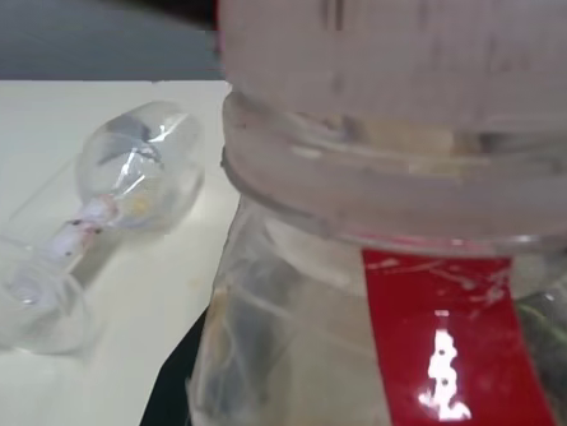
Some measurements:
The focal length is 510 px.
Tell me which of the point at 399,9 and the point at 119,204 sits nearer to the lens.
Answer: point at 399,9
Need depth of the point at 28,404 from the camera. (Unit: centimetres) Roughly is fine.
Answer: 23
how far apart the point at 119,204 and the point at 147,123
(Unit: centimetres) Roughly is fine.
Answer: 6
